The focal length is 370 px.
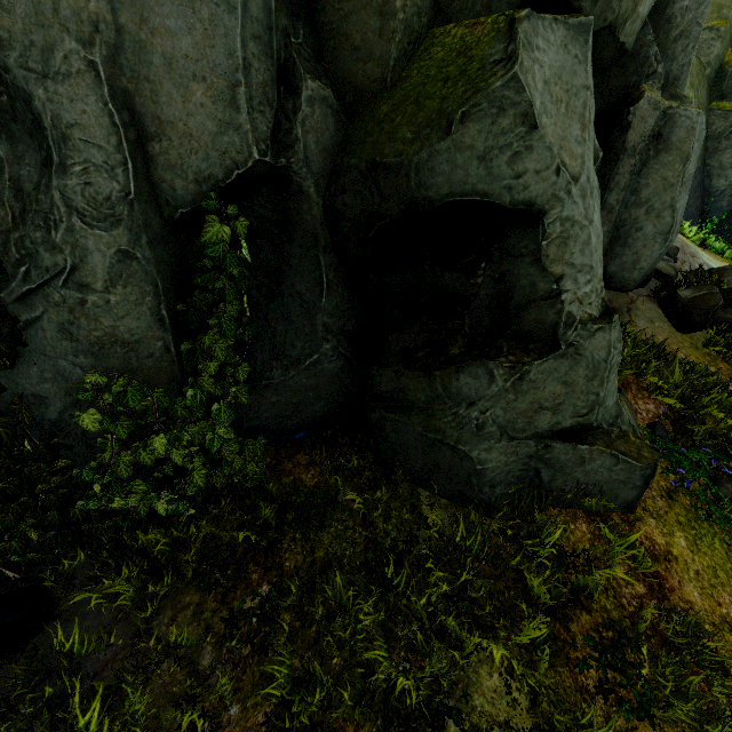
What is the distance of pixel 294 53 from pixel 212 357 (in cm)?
281

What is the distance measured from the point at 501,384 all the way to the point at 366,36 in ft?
10.7

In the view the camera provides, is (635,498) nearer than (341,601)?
No

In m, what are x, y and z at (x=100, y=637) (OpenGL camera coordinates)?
(-2.25, -2.30, -3.10)

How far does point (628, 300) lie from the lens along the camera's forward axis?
658 cm

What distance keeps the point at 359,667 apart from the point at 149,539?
2.36 metres

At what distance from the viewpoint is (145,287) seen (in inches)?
121

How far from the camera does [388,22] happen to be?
302cm

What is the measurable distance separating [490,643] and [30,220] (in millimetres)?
4876

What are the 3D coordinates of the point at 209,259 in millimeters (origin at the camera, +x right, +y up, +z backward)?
(-1421, 974, -3332)

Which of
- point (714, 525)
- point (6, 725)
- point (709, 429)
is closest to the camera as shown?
point (6, 725)

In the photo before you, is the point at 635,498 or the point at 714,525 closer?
the point at 635,498

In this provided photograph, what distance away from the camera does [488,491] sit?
3855 mm

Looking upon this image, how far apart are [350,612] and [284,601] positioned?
67 cm

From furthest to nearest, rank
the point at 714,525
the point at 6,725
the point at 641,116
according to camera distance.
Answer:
the point at 641,116, the point at 714,525, the point at 6,725

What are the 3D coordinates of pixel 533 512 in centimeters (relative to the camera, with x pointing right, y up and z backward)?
(182, -160, -398)

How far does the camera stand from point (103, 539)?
3656 millimetres

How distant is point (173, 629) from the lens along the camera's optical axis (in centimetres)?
332

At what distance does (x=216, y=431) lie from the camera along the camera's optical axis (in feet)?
13.0

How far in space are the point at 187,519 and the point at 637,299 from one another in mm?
7879

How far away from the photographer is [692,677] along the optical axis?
9.46 feet

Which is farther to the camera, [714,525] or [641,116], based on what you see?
[641,116]

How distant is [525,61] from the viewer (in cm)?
264
